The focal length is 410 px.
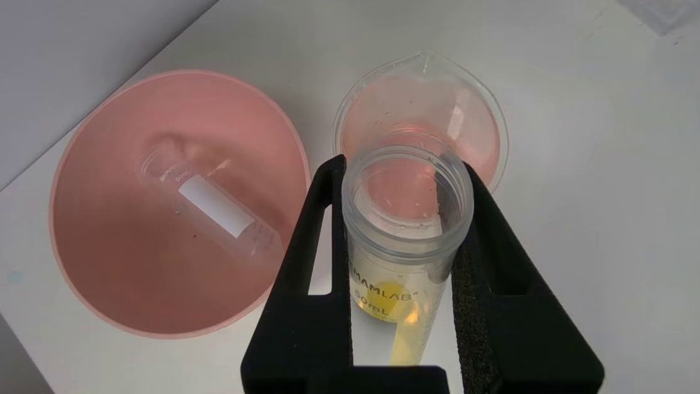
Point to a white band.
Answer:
(211, 212)

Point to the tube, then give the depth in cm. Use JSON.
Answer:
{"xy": [400, 262], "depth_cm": 9.7}

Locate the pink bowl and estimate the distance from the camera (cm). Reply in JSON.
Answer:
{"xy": [117, 276], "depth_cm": 24.8}

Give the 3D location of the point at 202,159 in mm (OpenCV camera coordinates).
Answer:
(-106, -27, 293)

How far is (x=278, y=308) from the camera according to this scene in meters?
0.077

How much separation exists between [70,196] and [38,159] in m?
0.118

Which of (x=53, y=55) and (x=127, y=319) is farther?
(x=53, y=55)

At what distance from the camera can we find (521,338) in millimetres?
69

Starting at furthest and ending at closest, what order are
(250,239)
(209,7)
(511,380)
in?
1. (209,7)
2. (250,239)
3. (511,380)

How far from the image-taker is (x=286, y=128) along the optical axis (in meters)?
0.226

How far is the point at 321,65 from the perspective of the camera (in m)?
0.312

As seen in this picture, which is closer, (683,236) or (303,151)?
(303,151)

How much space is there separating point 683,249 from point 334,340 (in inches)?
11.73

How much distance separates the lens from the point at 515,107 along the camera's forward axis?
29.2 cm

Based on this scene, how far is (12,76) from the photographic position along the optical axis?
253 mm

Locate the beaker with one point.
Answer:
(497, 130)

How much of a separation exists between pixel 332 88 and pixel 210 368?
8.70 inches

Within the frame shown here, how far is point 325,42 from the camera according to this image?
31.4cm

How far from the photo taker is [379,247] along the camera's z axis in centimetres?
9.5

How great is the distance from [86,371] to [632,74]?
0.452 metres

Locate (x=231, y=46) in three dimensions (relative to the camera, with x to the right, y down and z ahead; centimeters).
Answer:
(-9.4, -12.0, 32.1)
